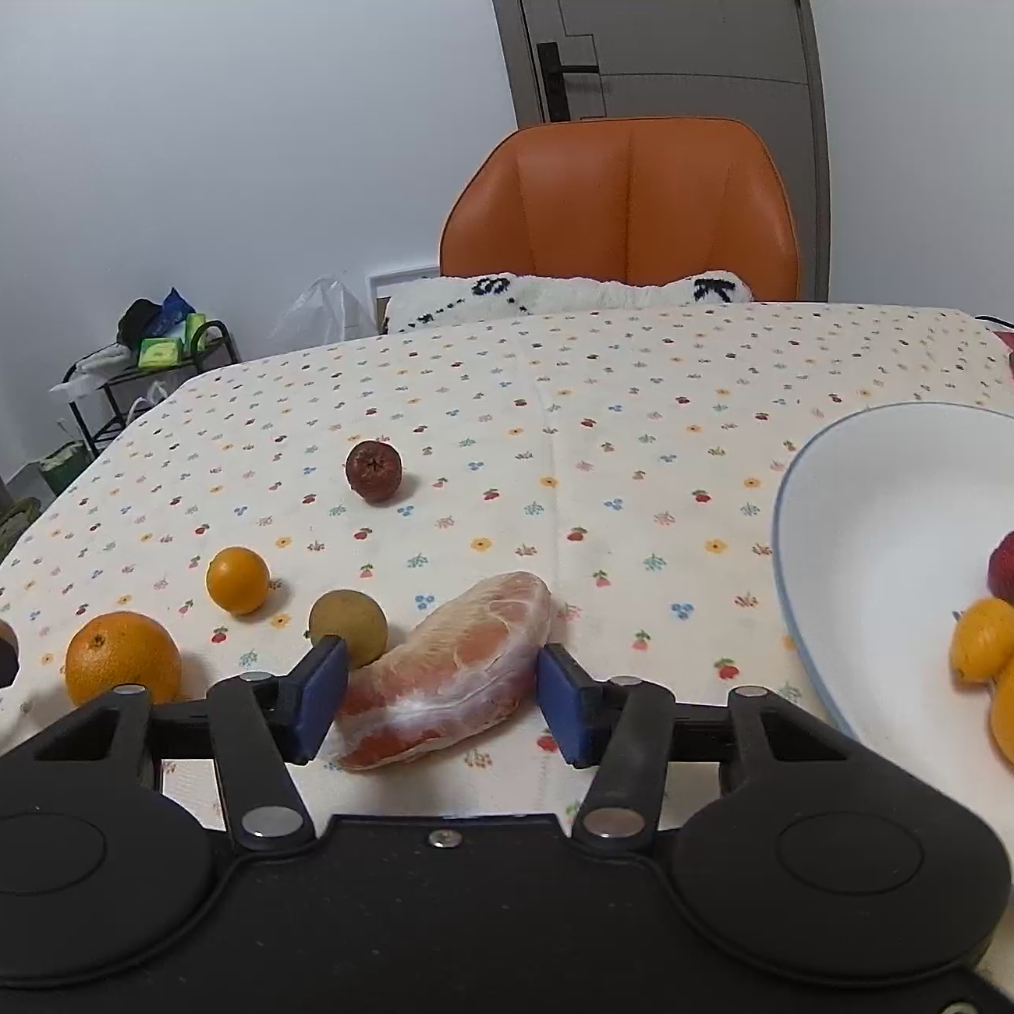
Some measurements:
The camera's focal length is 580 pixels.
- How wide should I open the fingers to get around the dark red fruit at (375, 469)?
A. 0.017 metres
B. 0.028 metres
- B
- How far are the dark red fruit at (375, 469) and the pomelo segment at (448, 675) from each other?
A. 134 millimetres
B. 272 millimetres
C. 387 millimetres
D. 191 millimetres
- A
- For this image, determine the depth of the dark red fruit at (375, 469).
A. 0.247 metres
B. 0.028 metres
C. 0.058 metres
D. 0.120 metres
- A
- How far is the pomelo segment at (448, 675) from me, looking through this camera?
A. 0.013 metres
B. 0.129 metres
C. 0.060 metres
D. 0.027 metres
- B
